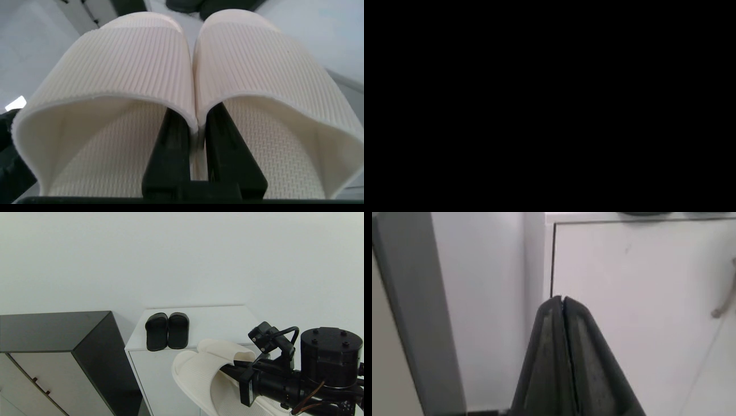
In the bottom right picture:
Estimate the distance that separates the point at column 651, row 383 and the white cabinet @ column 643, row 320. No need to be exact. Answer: 0.14 m
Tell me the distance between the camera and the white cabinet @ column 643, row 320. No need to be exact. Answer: 0.50 m
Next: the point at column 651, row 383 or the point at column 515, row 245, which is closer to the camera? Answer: The point at column 651, row 383
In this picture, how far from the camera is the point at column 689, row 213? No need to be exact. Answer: 0.41 m
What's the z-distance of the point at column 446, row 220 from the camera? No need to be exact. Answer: 0.69 m
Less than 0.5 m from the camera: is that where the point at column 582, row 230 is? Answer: Yes
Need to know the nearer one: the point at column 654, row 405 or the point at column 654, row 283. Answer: The point at column 654, row 283
